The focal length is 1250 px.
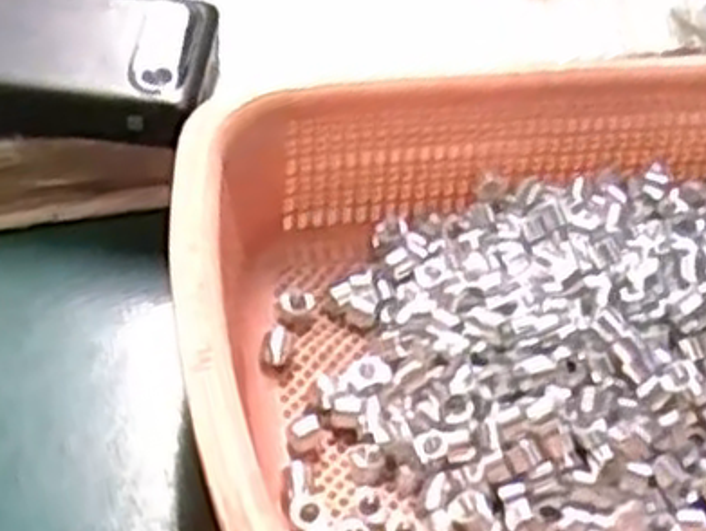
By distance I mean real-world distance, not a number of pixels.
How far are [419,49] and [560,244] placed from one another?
15.5cm

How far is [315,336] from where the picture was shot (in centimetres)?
47.5

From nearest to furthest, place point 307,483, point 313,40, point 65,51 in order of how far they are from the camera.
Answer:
point 307,483 → point 65,51 → point 313,40

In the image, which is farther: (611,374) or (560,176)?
(560,176)

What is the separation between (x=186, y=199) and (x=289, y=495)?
0.343 ft

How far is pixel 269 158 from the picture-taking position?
0.47m

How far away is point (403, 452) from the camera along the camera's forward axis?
43.5 centimetres

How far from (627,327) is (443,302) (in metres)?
0.07

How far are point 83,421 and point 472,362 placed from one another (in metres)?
0.14

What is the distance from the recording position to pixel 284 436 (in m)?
0.44

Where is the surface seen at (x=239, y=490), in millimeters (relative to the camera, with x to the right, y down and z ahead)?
(-32, 62, 352)

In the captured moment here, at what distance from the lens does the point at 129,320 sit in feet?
1.58

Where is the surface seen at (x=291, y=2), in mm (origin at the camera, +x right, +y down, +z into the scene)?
(-29, -125, 588)

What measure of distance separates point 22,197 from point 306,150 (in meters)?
0.12

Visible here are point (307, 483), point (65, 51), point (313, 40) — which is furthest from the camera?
point (313, 40)

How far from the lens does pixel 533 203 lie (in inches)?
19.67

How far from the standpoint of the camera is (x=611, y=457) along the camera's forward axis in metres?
0.42

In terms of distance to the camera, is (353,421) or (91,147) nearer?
(353,421)

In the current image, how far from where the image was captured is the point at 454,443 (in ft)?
1.42

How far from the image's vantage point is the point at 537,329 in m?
0.44

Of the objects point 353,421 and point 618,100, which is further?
point 618,100

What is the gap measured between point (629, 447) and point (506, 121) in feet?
0.47

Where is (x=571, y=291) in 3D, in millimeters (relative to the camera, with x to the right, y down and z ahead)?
(80, 9, 453)
